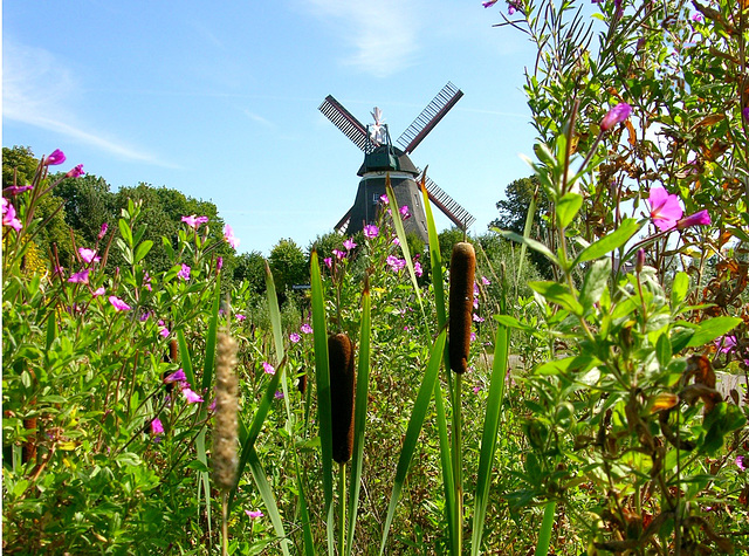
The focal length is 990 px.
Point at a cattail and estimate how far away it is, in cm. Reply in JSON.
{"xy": [225, 413], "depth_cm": 97.0}
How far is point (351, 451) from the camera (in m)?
1.479
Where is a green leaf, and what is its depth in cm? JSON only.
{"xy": [609, 241], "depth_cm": 115.4}
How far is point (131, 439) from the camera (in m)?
1.621
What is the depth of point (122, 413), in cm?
163.6
